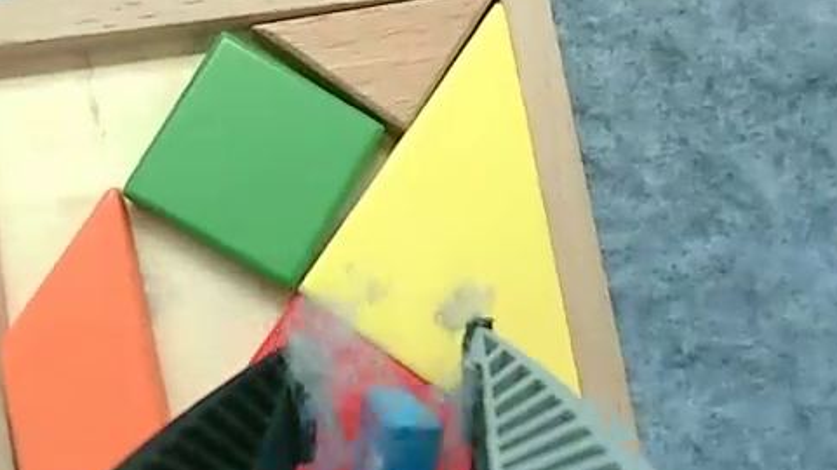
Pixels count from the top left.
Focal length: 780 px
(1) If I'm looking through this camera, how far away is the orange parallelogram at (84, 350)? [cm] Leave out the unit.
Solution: 13.6
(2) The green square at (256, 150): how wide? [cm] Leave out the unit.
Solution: 3.6
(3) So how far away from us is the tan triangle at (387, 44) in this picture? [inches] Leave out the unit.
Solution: 5.9
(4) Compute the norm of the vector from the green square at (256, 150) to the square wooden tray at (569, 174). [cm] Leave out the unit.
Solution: 6.0
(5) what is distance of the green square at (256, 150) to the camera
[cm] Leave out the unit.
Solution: 14.3
